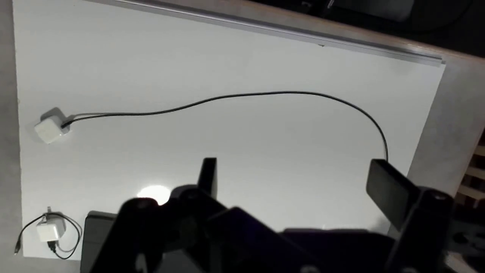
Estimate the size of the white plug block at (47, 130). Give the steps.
Actual size ≈ 5.5 cm
Edge pixels: (39, 136), (61, 121)
Size in pixels = sqrt((61 - 39)^2 + (136 - 121)^2) = 27 px
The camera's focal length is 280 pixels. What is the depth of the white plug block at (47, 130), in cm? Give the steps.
Distance = focal length * actual size / size in pixels = 280 * 5.5 / 27 = 57.0 cm
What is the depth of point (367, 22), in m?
0.659
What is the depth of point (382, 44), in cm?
59.4
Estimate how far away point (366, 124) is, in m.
0.648
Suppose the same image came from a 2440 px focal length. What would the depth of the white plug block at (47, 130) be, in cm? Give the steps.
Distance = focal length * actual size / size in pixels = 2440 * 5.5 / 27 = 497.0 cm
